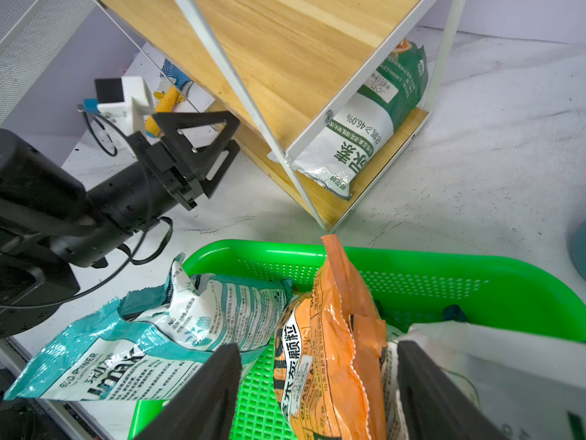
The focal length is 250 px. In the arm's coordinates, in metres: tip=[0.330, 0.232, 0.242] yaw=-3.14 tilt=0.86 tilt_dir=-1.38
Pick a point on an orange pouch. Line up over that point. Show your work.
Orange pouch: pixel (333, 323)
Spot straight below the gripper: (337, 342)
Error right in the picture: about -0.003 m
Error up in the picture: about 0.010 m
Picture right, in the arm's axes = (cos(yaw), sin(yaw)) = (cos(-3.14), sin(-3.14)) = (-1.000, -0.002)
Picture up, in the arm's axes = (-sin(yaw), cos(yaw)) = (0.002, -1.000)
Move = error right * picture right + error up * picture up = -0.003 * (-1.000, -0.002) + 0.010 * (0.002, -1.000) = (0.003, -0.010) m
Goal = tip + move = (0.330, 0.232) + (0.003, -0.010) = (0.333, 0.222) m
Length of the move = sqrt(0.003^2 + (-0.010)^2) = 0.010 m
Lined up already (within 0.02 m)? 0.010 < 0.02, so yes
